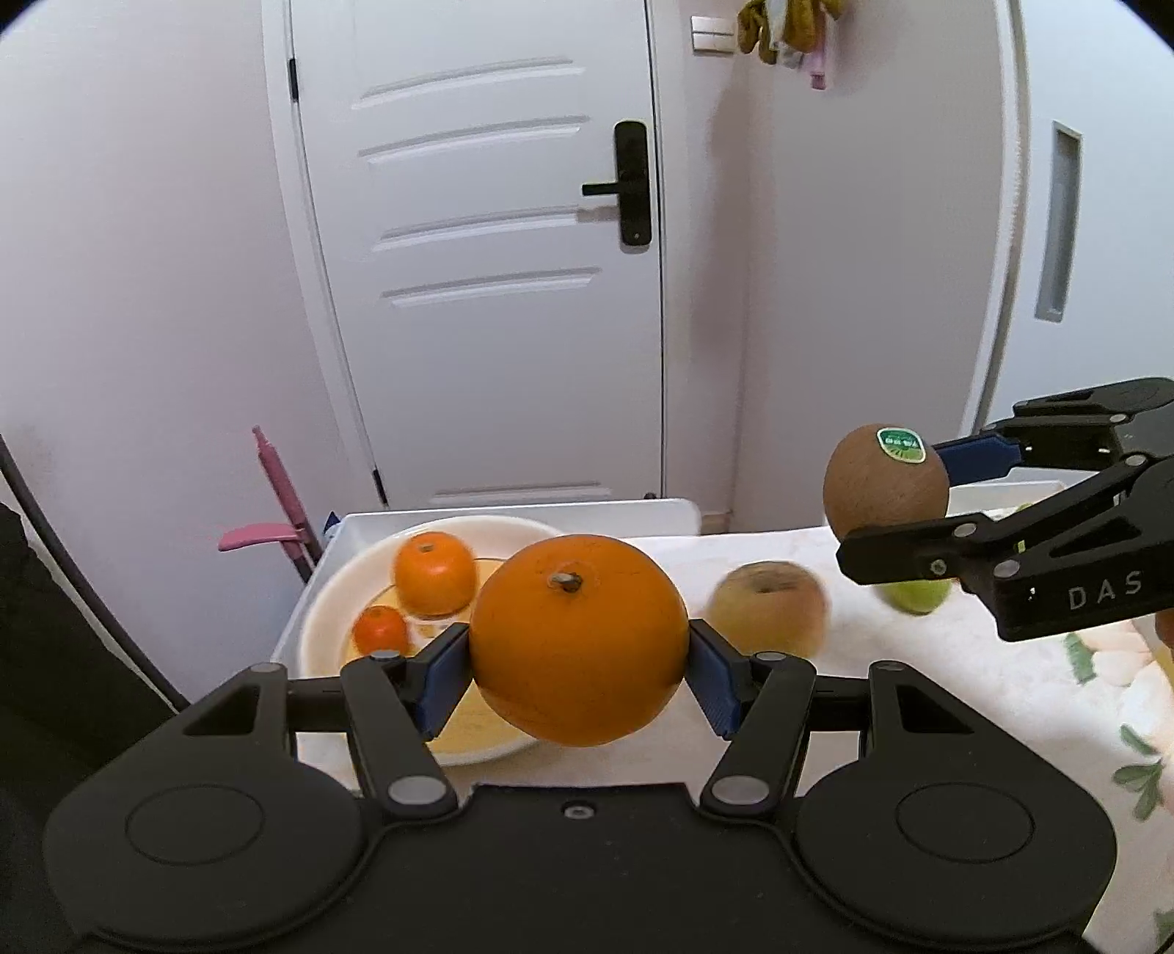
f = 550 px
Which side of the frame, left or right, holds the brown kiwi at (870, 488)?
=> Right.
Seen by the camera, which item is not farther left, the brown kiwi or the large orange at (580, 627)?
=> The brown kiwi.
